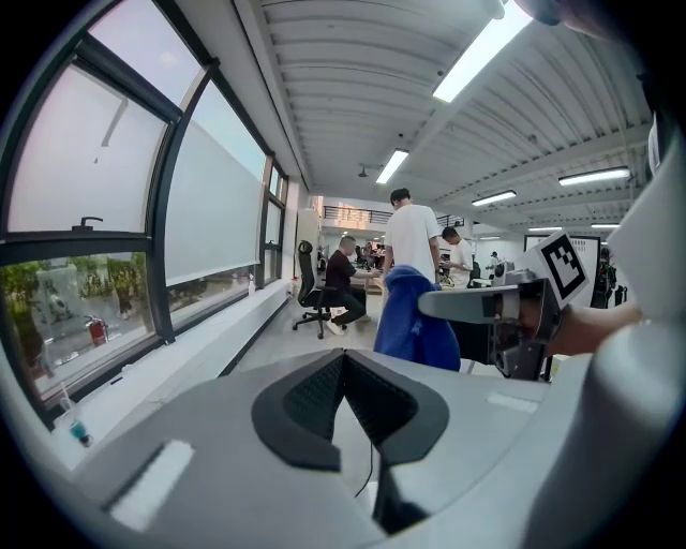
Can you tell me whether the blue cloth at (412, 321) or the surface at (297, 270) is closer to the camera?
blue cloth at (412, 321)
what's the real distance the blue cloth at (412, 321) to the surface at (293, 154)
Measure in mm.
3154
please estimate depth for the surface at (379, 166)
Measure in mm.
2981
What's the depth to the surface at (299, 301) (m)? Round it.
1.99
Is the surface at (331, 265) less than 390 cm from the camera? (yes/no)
yes
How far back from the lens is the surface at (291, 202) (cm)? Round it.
317
